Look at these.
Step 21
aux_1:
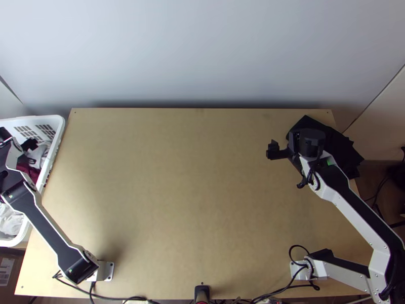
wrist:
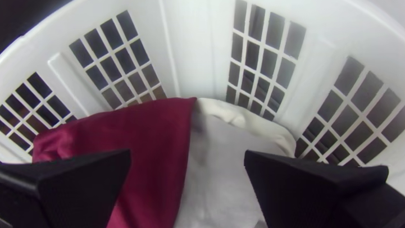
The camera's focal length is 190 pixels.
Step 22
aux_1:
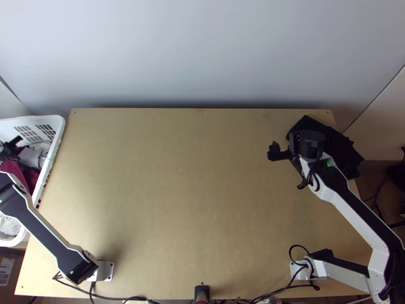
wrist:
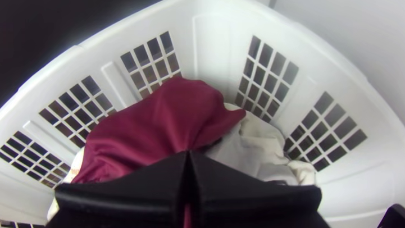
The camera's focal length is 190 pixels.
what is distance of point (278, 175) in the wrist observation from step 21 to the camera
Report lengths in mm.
77mm

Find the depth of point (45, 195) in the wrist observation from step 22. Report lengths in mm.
279mm

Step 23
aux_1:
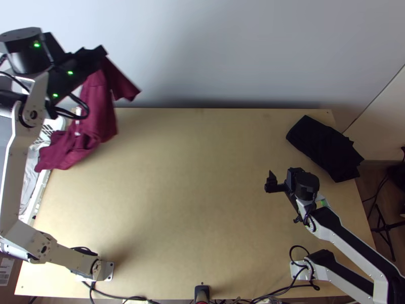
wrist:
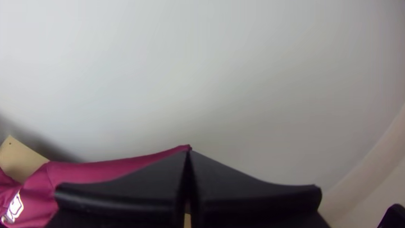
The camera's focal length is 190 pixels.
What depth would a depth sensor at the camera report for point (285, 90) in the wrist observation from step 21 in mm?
198mm

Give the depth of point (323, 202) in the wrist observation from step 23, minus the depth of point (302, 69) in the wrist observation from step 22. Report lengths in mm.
741mm

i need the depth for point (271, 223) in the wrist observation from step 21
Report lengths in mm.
79mm

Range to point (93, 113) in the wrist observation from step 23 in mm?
508mm

